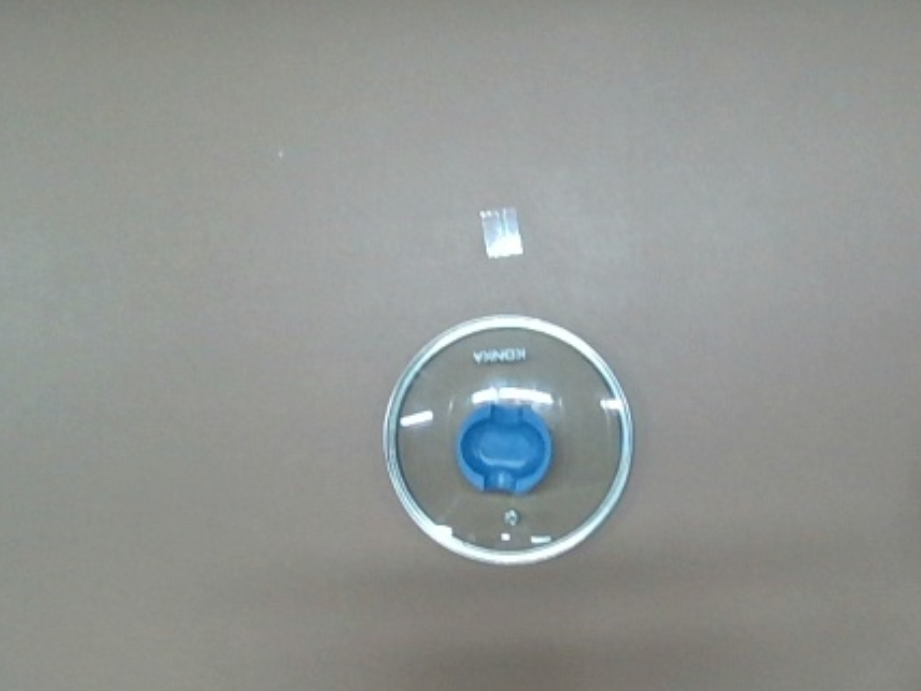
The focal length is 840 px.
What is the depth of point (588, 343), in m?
0.574
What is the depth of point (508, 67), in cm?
56.0
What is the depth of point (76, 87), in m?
0.572
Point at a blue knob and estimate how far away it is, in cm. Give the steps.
Location: (504, 438)
Endpoints: (457, 444), (551, 452)
Size in the image = √((551 − 457)² + (452 − 444)²) = 94 px
True size ≈ 6.2 cm
Distance from the camera = focal length × true size / size in the image = 840 × 6.2 / 94 = 55.4 cm
